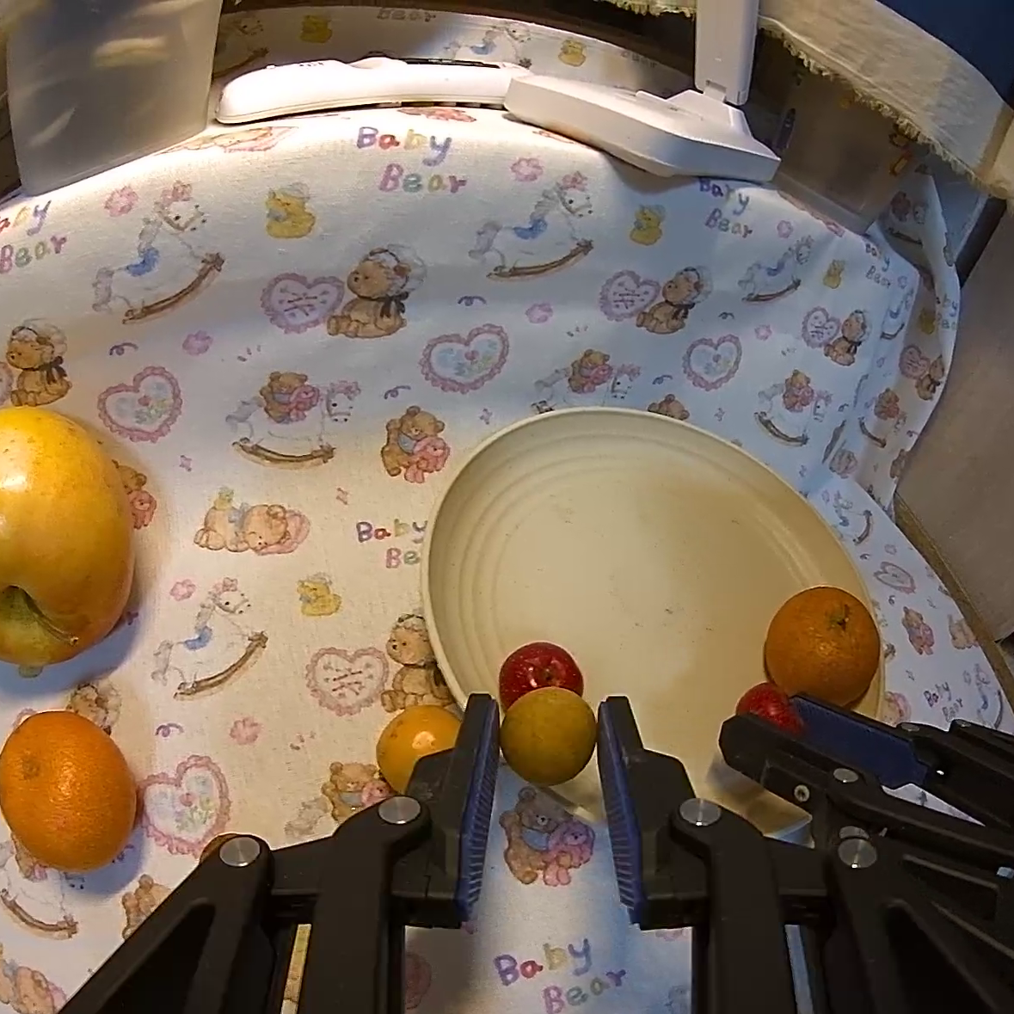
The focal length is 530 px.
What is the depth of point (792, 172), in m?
0.21
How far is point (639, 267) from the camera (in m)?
0.19
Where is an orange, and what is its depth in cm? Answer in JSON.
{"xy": [824, 635], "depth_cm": 17.7}
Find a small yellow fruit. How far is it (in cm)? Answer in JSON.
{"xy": [551, 723], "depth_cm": 11.3}
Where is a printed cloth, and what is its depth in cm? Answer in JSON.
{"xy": [288, 320], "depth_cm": 15.3}
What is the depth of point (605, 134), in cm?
13.6
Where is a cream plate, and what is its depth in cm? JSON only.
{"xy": [632, 541], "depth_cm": 22.4}
